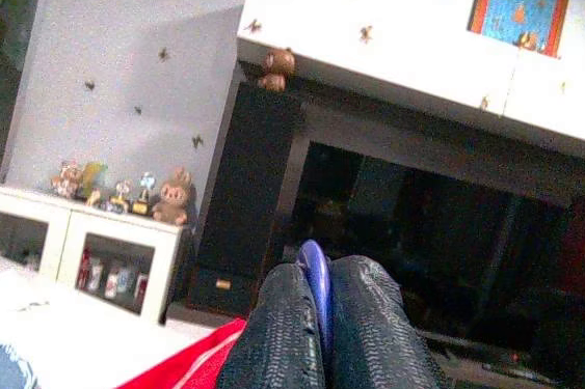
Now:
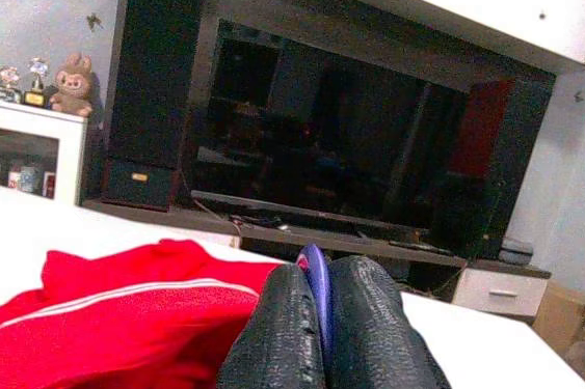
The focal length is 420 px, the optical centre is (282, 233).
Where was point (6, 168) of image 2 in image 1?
[107, 268]
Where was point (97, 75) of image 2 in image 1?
[195, 187]
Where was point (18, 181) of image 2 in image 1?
[115, 282]
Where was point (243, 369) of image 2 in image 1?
on the gripper
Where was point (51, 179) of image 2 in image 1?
[143, 283]
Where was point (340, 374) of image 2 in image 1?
on the gripper
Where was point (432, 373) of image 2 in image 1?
on the gripper
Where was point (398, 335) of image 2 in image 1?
on the gripper
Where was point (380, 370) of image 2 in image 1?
on the gripper
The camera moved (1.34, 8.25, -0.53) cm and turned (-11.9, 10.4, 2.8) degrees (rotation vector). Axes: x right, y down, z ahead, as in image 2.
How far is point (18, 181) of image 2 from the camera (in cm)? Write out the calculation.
Match in image 1: (115, 282)
Lens distortion: small
With the camera's turn undone = (115, 282) rotated by (11.9, -10.4, -2.8) degrees = (20, 206)
Disparity in y = 206 - 181 = 25 px
Pixels from centre = 206 - 233 = -27 px
Depth = (focal length * move down - pixels from centre * move ahead) / disparity = (420 * 8.25 - (-27) * (-0.53)) / 25 = (3465 - 14.31) / 25 = 3450.69 / 25 = 138.0 cm
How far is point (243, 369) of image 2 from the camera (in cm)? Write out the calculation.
Match in image 1: it moves with the camera, so can't triangulate
Estimated depth ~ 6.3 cm
